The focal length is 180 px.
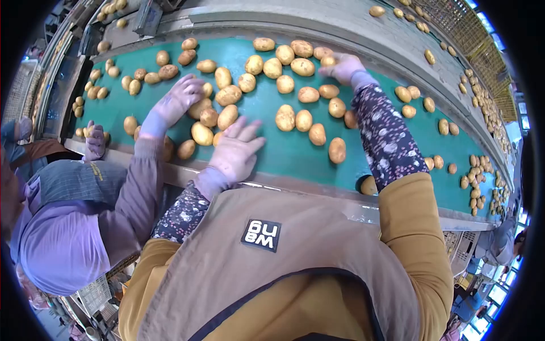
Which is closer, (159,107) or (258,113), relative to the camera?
(159,107)

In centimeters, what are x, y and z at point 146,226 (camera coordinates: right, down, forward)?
(-22.2, 9.6, 26.0)

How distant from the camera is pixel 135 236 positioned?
0.233 meters

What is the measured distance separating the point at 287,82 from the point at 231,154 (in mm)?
210

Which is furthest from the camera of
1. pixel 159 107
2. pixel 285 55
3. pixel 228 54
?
pixel 228 54

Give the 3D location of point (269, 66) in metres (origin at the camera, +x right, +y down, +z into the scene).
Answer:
(0.009, -0.257, 0.363)

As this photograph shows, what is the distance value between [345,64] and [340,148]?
189 mm

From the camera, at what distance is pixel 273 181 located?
409mm

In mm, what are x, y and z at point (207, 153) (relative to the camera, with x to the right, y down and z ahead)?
(-143, -52, 412)

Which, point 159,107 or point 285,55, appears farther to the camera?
point 285,55

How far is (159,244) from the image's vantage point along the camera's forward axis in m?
0.256

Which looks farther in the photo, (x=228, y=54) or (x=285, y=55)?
(x=228, y=54)

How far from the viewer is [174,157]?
41.0cm

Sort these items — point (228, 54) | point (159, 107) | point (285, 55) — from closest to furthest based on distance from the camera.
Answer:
1. point (159, 107)
2. point (285, 55)
3. point (228, 54)

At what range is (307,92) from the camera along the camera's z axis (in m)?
0.364

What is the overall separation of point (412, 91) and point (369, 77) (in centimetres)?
27.2

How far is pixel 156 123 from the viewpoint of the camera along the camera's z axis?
0.948 ft

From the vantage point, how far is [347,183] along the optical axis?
400 mm

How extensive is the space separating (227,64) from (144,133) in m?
0.281

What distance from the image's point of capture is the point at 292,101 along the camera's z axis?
0.400 m

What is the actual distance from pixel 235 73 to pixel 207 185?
301 millimetres

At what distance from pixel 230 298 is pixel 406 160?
278 mm

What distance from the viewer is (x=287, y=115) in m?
0.369
